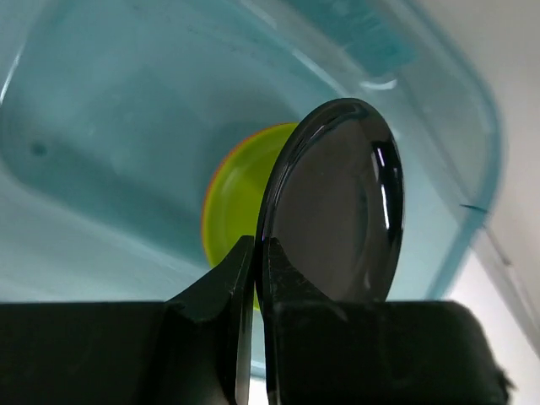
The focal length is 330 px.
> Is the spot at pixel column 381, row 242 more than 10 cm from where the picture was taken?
Yep.
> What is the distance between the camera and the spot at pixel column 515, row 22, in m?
Roughly 0.345 m.
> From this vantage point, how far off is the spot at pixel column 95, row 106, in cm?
Roughly 22.0 cm.
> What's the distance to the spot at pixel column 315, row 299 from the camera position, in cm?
Roughly 7.8 cm.
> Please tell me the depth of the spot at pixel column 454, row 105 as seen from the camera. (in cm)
Roughly 33.6 cm.
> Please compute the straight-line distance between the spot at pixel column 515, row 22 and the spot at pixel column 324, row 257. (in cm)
Roughly 35.5 cm.
